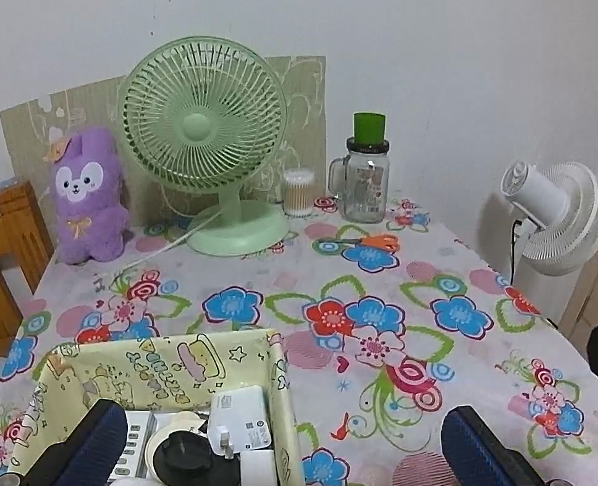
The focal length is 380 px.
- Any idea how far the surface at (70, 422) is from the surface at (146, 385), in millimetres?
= 77
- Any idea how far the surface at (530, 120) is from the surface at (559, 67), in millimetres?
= 197
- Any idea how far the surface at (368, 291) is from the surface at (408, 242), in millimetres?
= 154
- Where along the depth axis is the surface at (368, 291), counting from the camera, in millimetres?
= 489
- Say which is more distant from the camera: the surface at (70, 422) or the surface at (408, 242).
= surface at (408, 242)
